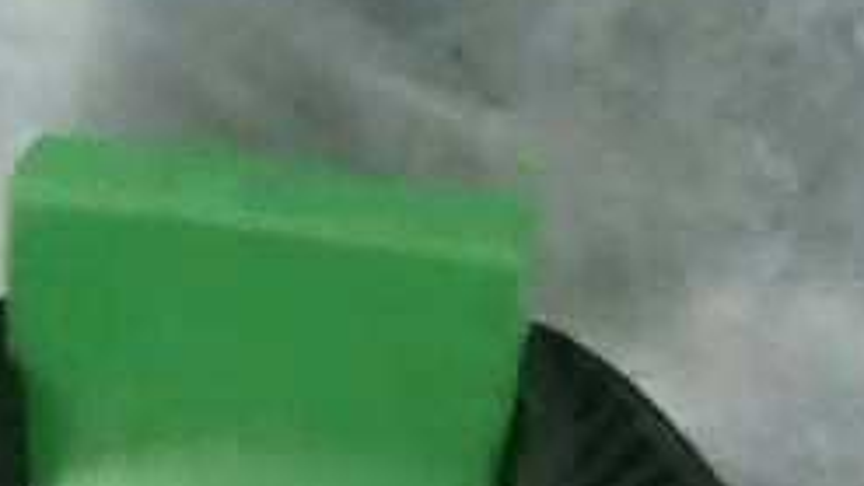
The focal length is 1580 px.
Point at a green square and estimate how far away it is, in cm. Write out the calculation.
Location: (271, 382)
Endpoints: (19, 368), (510, 442)
Size in pixels = √((510 − 19)² + (442 − 368)²) = 497 px
Actual size ≈ 3.6 cm
Distance = focal length × actual size ÷ size in pixels = 1580 × 3.6 ÷ 497 = 11.4 cm
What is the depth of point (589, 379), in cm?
11.2
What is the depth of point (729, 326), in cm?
13.5
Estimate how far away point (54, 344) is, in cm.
11.6
